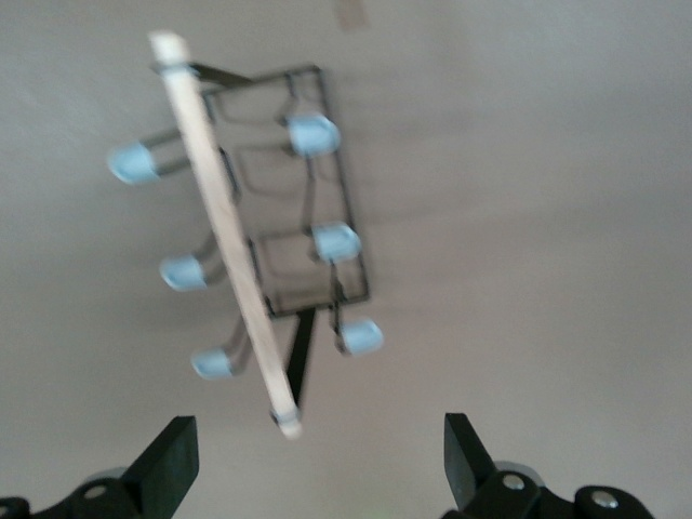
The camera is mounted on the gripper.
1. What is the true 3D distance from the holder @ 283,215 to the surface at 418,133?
0.150 metres
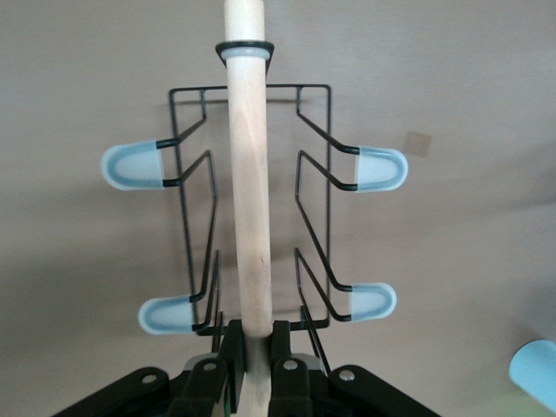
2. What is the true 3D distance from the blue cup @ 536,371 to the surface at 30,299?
0.590 metres
